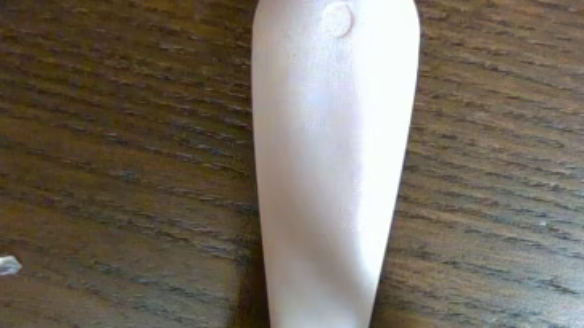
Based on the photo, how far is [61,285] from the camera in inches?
3.66

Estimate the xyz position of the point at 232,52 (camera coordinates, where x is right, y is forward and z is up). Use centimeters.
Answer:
(-0.8, 7.8, 1.6)

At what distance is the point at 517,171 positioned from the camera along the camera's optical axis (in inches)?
3.10

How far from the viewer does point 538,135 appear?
0.077 meters

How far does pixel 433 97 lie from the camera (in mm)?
77

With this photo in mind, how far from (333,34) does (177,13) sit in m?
0.024

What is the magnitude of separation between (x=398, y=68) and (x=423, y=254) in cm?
3.2

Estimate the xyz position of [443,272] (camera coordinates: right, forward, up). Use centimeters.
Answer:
(2.5, 8.5, -1.8)

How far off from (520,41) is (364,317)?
0.048 meters

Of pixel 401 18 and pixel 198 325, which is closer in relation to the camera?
pixel 401 18

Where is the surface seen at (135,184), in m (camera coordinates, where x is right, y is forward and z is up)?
(-0.025, 0.086, -0.003)

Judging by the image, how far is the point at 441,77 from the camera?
7.6 centimetres

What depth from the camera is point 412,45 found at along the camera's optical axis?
0.070 meters

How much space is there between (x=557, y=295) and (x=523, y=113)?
0.106 ft

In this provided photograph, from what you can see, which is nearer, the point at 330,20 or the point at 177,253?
the point at 330,20

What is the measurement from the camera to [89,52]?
0.264ft

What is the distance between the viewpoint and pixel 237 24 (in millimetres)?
77

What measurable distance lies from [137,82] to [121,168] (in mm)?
14

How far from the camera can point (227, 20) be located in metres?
0.077
